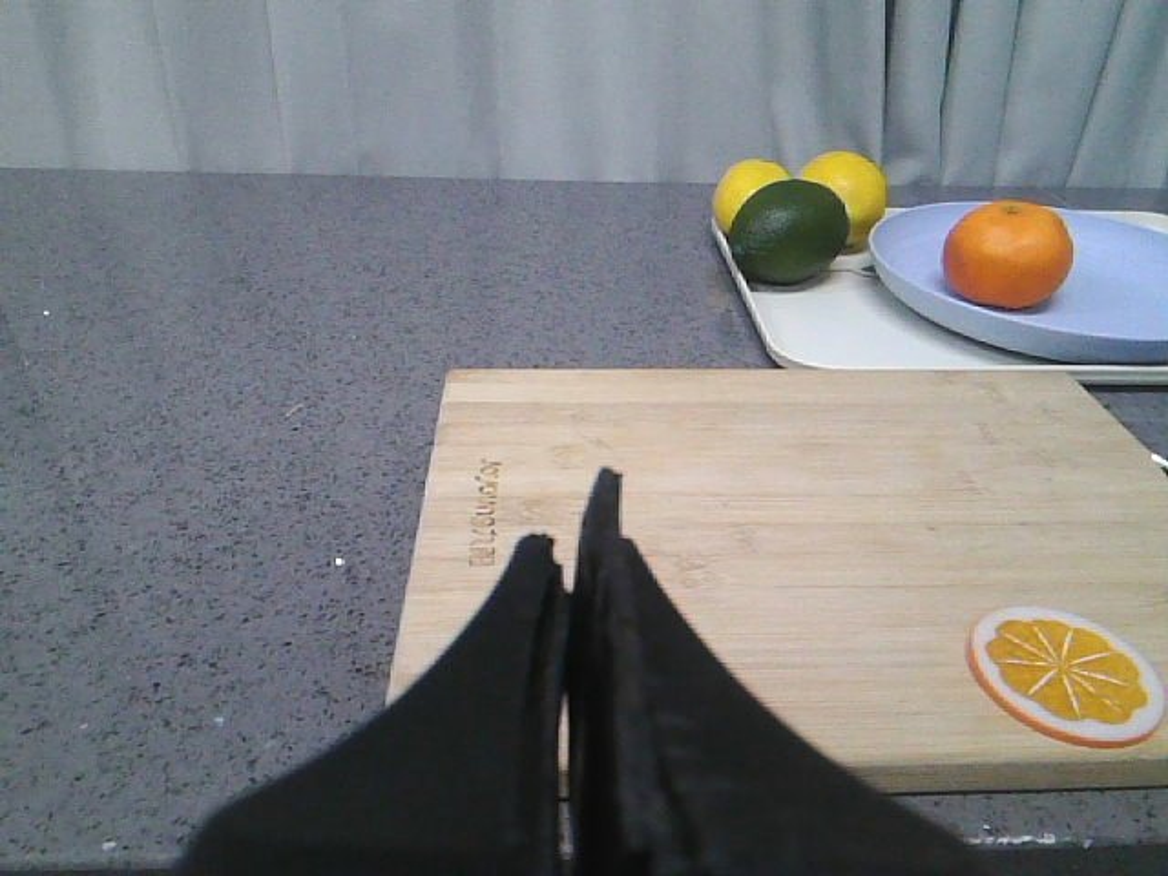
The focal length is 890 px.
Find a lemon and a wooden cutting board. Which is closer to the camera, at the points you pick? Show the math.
Lemon: at (743, 177), depth ≈ 64.7 cm
Wooden cutting board: at (833, 521), depth ≈ 36.2 cm
Compare the depths: 36.2 < 64.7
Closer: wooden cutting board
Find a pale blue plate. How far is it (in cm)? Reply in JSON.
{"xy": [1105, 314], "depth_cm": 57.7}
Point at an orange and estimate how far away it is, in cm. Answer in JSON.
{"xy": [1008, 256], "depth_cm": 53.4}
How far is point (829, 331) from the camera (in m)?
0.55
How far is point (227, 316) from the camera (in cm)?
54.6
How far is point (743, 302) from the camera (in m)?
0.59
